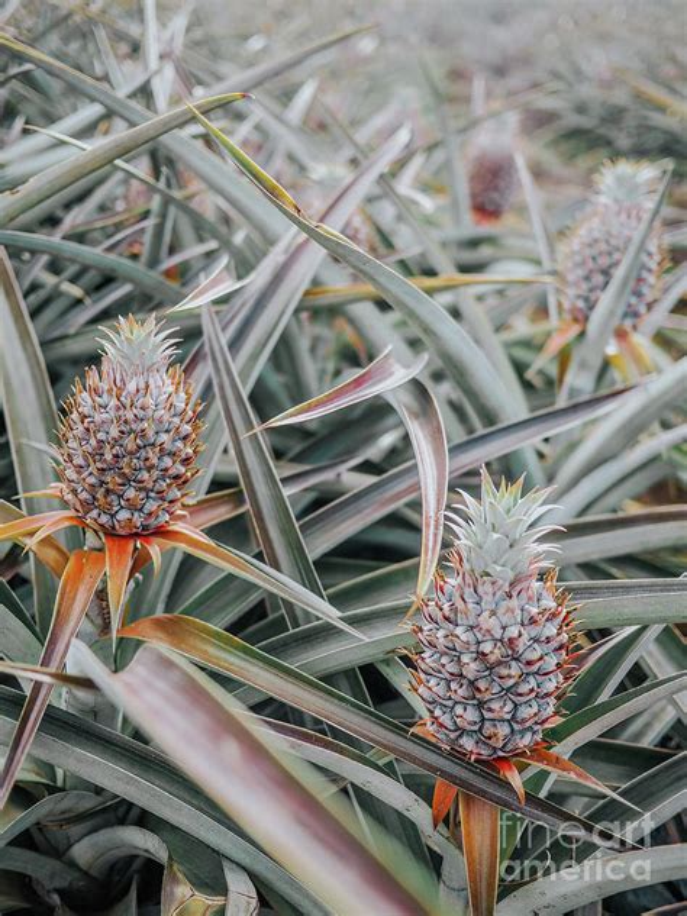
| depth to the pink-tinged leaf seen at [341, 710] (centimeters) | 87.1 |
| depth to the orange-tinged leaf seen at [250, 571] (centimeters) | 86.0 |
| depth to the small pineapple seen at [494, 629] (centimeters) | 82.7 |
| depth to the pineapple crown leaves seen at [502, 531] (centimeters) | 84.3 |
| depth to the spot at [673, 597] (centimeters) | 92.9 |
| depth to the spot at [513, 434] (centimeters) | 114.2 |
